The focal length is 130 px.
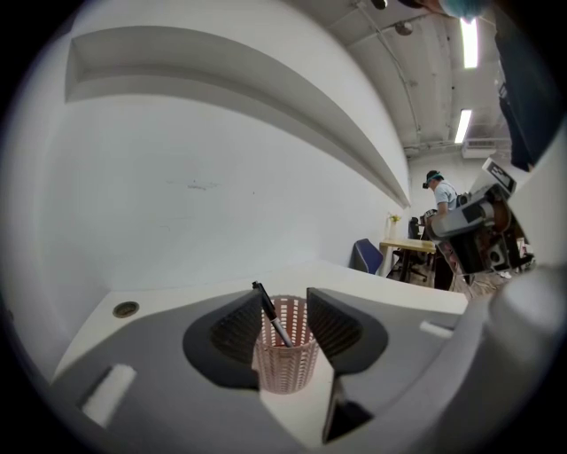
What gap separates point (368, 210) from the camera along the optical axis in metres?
1.053

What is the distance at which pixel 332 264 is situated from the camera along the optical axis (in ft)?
1.827

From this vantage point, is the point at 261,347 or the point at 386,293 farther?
the point at 386,293

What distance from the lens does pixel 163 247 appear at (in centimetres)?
27.6

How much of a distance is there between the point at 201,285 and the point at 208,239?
0.138 metres

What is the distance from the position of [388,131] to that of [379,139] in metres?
0.789

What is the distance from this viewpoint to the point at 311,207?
60.2 centimetres

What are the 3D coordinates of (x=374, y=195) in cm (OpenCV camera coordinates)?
(88.3, -29.4, 116.5)

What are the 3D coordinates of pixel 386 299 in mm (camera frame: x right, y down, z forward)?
(266, 194, 273)

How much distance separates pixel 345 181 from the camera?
2.607 feet

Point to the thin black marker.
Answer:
(267, 304)

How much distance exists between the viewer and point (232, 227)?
0.393 m

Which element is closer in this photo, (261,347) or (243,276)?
(261,347)

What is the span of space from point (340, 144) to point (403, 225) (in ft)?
10.404

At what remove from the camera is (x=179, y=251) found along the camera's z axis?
11.90 inches

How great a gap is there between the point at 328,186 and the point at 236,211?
1.638 ft

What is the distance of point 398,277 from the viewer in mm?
1738

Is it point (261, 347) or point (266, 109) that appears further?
point (266, 109)
